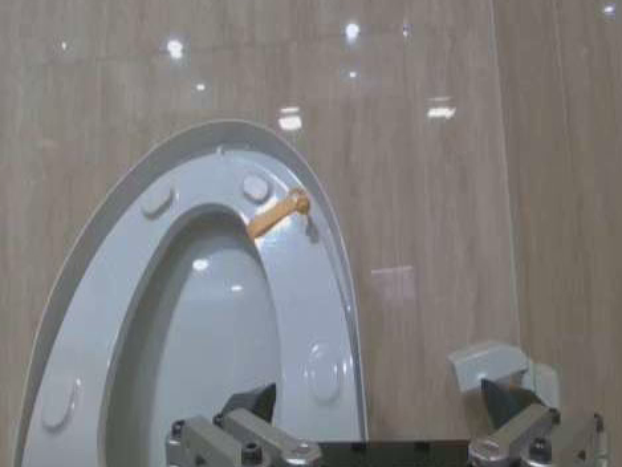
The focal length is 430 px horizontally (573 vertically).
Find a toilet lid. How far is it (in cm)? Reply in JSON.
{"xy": [177, 313], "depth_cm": 55.1}
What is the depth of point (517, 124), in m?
0.777
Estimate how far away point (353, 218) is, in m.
0.831
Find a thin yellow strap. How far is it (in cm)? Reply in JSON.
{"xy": [297, 203], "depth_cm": 53.7}
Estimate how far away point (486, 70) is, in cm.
85.8
